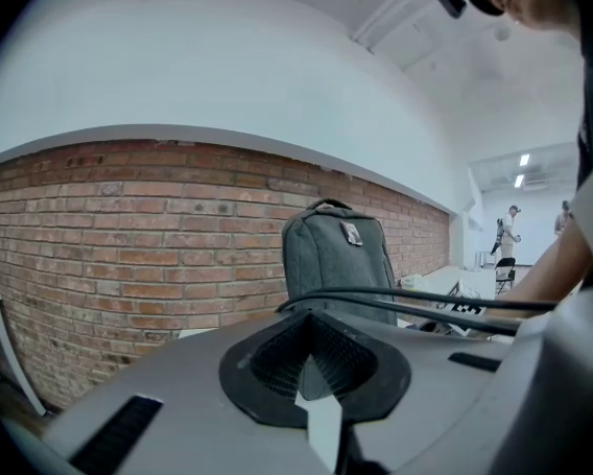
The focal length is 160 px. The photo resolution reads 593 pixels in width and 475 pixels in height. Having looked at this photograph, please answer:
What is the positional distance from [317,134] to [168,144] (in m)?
0.562

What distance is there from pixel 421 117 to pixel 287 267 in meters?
1.673

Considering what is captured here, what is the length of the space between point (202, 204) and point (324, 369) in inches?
22.91

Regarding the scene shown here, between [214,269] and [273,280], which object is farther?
[273,280]

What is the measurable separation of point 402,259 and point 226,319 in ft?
3.682

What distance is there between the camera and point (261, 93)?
0.426 m

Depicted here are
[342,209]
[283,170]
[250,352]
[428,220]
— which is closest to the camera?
[250,352]

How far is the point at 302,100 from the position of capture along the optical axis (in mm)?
488

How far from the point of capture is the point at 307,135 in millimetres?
510

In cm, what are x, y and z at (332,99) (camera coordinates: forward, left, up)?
(54.3, -15.1, 60.3)

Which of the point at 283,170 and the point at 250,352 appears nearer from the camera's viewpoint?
the point at 250,352

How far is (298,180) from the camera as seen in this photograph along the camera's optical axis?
2.156 feet

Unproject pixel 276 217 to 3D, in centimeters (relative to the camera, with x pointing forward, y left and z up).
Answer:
(61.6, 8.1, 7.8)

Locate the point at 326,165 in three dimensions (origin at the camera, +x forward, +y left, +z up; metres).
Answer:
(0.648, -0.130, 0.319)

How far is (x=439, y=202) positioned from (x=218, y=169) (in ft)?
5.074

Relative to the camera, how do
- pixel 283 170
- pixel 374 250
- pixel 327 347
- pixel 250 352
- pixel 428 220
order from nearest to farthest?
pixel 250 352 < pixel 327 347 < pixel 374 250 < pixel 283 170 < pixel 428 220

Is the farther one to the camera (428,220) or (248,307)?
(428,220)

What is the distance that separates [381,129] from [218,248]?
38.00 inches

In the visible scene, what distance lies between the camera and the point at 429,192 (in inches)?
36.35

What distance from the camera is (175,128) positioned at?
1.178 feet

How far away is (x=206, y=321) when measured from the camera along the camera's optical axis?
19.40 inches

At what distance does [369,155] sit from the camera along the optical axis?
0.642m

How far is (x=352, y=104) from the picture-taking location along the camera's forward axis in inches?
23.21
